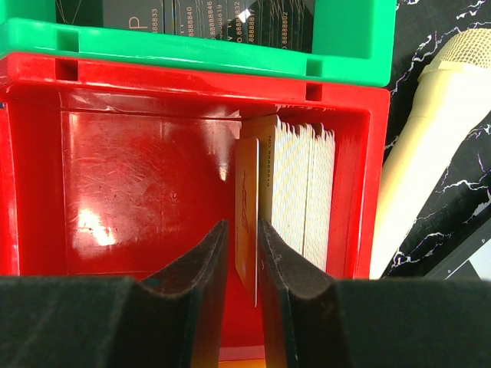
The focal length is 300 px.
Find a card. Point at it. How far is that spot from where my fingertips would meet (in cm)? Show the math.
Where the fingertips would meet: pixel (242, 227), depth ≈ 14.9 cm
Card: pixel (248, 146), depth ≈ 16.6 cm
Forward = object depth − fingertip depth = 16.6 − 14.9 = 1.7 cm
Right of the fingertips ≈ 0.3 cm
Down from the fingertips ≈ -4.2 cm
Total distance = √(forward² + right² + down²) = √(1.7² + 0.3² + (-4.2)²) = 4.5 cm
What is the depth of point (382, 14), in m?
0.122
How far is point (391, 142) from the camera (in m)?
0.219
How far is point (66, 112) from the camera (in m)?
0.169
